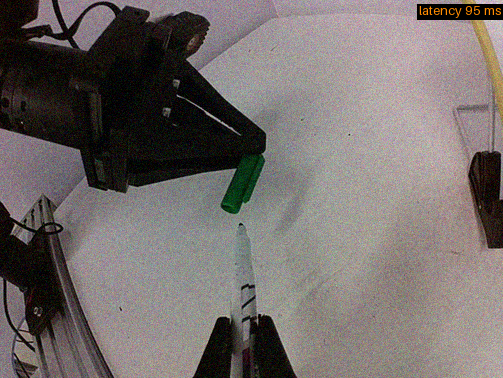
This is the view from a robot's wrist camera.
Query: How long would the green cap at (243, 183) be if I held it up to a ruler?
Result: Roughly 3.8 centimeters at its longest.
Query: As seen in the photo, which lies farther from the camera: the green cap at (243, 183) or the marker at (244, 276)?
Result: The more distant is the green cap.
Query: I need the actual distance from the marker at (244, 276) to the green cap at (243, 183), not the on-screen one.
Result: About 5.9 centimeters apart.
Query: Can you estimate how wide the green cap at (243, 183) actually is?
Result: About 1.4 centimeters.
